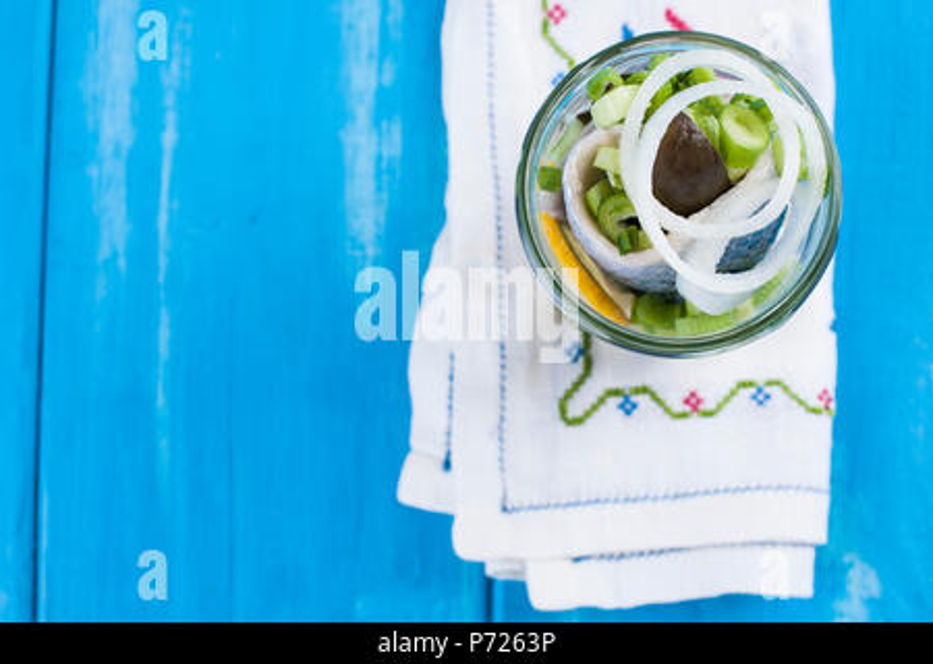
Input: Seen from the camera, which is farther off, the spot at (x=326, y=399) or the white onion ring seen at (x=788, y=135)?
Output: The spot at (x=326, y=399).
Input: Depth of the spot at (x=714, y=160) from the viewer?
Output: 35.6 centimeters.
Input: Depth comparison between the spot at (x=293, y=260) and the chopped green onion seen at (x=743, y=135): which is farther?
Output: The spot at (x=293, y=260).
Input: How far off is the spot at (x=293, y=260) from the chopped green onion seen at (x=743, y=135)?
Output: 18.9 centimeters.
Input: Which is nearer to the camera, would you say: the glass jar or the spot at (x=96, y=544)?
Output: The glass jar.
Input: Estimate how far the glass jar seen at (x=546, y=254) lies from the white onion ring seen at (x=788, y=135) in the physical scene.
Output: 7.4 centimeters.
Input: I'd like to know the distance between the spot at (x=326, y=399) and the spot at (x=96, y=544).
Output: 9.7 centimeters.
